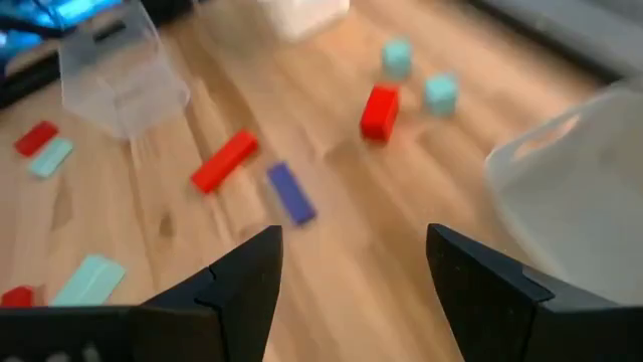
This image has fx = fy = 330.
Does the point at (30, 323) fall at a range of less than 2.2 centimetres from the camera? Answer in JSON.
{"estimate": false}
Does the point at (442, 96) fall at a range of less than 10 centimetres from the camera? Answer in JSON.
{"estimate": false}
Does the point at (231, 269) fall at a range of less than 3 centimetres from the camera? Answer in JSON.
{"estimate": false}
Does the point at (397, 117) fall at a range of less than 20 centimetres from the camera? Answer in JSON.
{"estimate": false}
